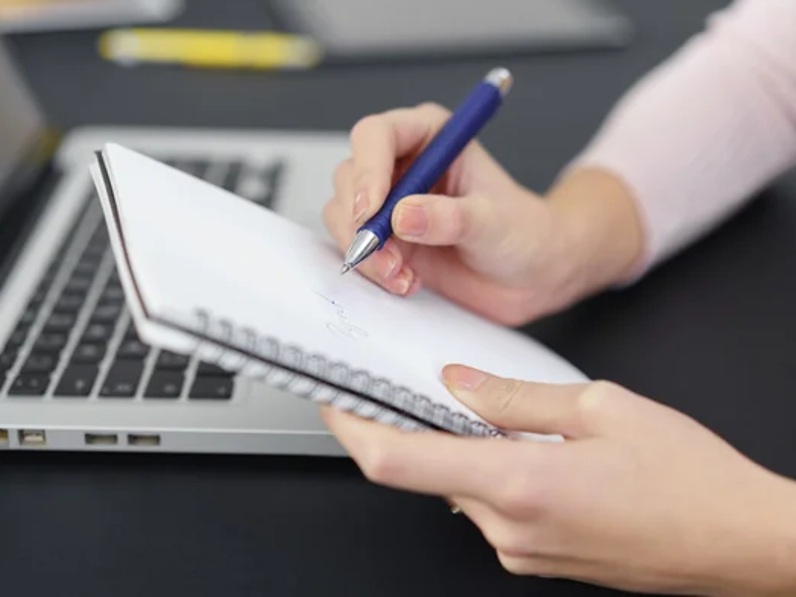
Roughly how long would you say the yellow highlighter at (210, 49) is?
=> 15.5 centimeters, roughly.
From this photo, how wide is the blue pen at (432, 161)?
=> roughly 1.3 centimeters
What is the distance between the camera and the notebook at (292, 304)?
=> Estimated at 60.1 centimeters.
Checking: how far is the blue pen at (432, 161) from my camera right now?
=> It's 71.3 centimeters away.
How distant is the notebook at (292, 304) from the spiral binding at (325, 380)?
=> Best guess: 4.5 centimeters.
